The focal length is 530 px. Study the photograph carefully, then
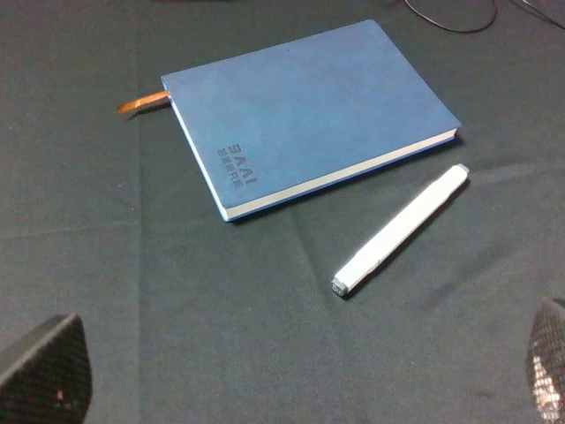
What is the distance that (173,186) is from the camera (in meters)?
0.417

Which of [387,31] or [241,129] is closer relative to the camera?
[241,129]

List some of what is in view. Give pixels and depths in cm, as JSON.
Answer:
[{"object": "notebook", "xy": [309, 116], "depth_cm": 43.7}, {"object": "reddish ribbon", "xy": [142, 103], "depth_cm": 45.2}, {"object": "pen", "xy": [399, 230], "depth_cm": 39.4}]

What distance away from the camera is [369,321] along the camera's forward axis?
14.17 inches

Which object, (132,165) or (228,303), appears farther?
(132,165)

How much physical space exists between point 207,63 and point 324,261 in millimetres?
231

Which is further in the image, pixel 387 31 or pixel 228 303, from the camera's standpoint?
pixel 387 31

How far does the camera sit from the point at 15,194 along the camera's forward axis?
16.03 inches

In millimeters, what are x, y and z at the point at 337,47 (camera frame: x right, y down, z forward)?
(46, -152, 487)

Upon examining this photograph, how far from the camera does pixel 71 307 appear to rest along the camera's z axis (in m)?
0.358

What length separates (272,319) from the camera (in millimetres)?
358

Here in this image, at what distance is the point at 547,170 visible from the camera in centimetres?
44.0

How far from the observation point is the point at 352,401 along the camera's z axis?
33.0cm

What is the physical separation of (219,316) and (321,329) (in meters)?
0.069

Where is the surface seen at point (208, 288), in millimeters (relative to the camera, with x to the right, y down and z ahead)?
(-54, 51, 369)

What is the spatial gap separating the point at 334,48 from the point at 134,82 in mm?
182

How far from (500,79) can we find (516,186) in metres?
0.126

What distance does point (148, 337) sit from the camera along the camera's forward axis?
0.348 m
